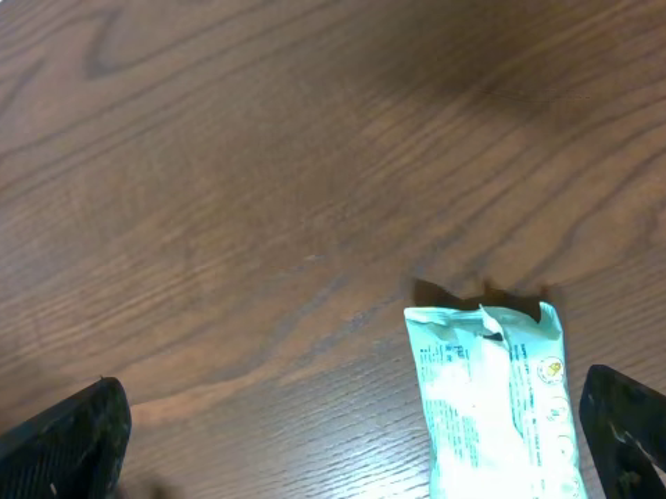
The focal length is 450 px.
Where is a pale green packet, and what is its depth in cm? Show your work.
Location: (489, 354)
Endpoints: (425, 413), (568, 393)
Apparent span = √((568 - 425)² + (413 - 393)²) = 144 px
Physical span ≈ 6.9 cm
Depth = focal length × physical span / apparent span = 450 × 6.9 / 144 = 21.6 cm
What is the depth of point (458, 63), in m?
0.252
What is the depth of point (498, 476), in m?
0.218
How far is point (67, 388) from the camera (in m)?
0.319
